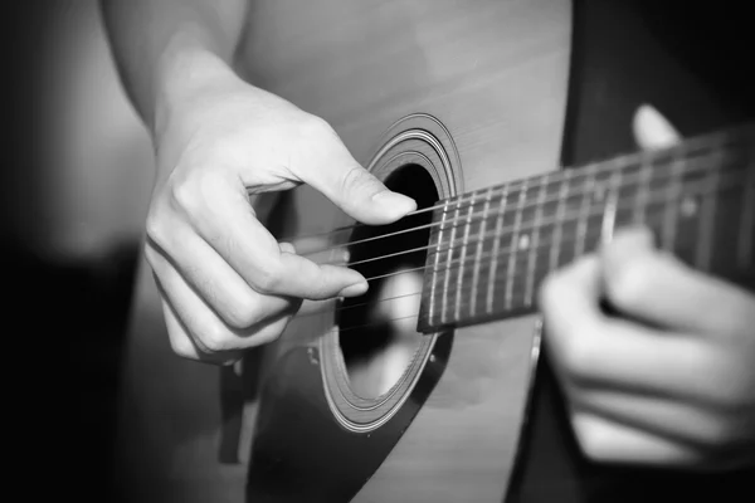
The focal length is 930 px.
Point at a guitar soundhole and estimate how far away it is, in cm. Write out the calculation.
Pixel: (388, 296)
Endpoints: (365, 396), (415, 165)
Apparent size = √((415 − 365)² + (396 − 165)²) = 236 px
True size ≈ 10.0 cm
Depth = focal length × true size / apparent size = 930 × 10.0 / 236 = 39.4 cm
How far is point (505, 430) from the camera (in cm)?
29.5
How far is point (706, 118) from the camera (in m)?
0.281
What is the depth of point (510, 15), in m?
0.325
